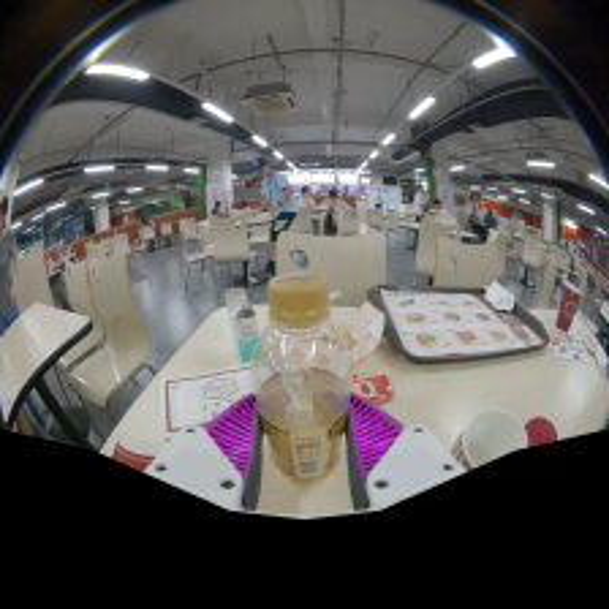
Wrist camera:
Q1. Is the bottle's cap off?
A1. No, the cap is on.

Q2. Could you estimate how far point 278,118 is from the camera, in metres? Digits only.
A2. 4.51

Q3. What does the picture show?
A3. A gripper with purple fingers is at a bottle on a table in a large dining hall with many pale chairs and a few people.

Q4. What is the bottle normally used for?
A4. It is used for holding a drink.

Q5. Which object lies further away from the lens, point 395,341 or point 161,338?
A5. point 161,338

